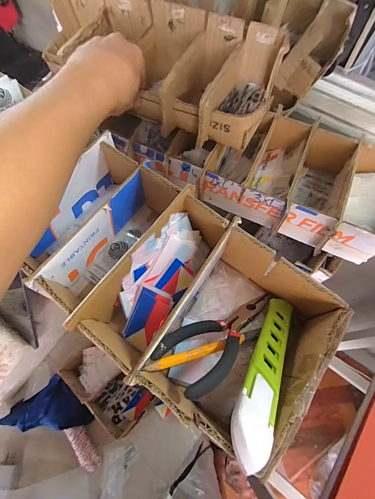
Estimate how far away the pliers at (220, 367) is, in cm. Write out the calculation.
Edge pixels: (269, 295), (183, 395)
Physical size across the view: about 12.2 cm
Apparent size = sqrt((269 - 183)^2 + (395 - 295)^2) = 132 px
Focal length: about 260 px
Depth = focal length * physical size / apparent size = 260 * 12.2 / 132 = 24.0 cm
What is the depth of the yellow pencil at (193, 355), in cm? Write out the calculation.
Edge pixels: (144, 370), (244, 336)
Physical size across the view: about 9.3 cm
Apparent size = sqrt((244 - 144)^2 + (370 - 336)^2) = 106 px
Depth = focal length * physical size / apparent size = 260 * 9.3 / 106 = 22.8 cm
